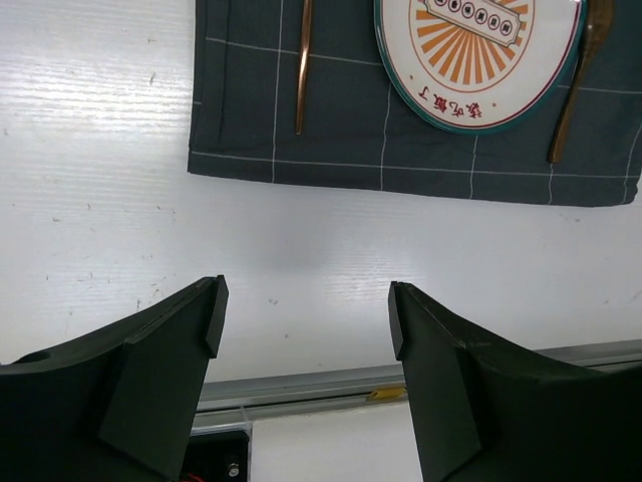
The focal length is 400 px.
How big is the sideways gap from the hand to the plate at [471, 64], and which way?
Right by 14 cm
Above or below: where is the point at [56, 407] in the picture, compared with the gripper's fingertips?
Below
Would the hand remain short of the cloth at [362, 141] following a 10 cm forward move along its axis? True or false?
True
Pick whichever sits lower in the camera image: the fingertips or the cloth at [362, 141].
The fingertips
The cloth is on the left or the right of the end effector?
Right
